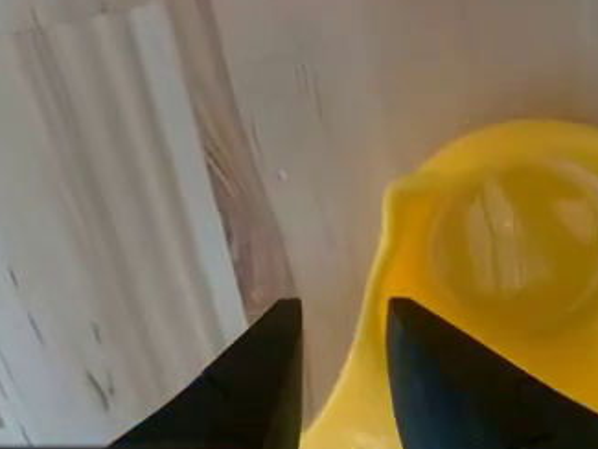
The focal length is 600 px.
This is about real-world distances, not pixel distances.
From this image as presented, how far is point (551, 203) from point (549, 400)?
80 millimetres

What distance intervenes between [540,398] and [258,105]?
0.10 metres

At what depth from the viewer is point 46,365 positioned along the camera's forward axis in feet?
0.59

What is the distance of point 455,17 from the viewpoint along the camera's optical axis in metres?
0.13

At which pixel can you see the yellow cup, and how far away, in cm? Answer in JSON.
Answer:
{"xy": [569, 321], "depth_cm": 14.5}

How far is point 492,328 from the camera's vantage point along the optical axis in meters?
0.15

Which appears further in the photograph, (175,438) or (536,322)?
(536,322)

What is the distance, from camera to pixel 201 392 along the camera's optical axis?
0.228ft

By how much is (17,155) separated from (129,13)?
0.161 ft

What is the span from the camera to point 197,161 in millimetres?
150

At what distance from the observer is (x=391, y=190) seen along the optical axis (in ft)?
0.45

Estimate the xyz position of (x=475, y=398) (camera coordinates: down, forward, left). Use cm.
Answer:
(2.0, 6.9, -2.0)

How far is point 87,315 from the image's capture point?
0.17 m

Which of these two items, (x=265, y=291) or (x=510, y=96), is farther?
(x=265, y=291)

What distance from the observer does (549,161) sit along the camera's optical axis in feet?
0.44

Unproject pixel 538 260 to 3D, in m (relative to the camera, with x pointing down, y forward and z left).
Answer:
(0.009, 0.143, -0.058)

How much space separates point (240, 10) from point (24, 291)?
0.10 metres
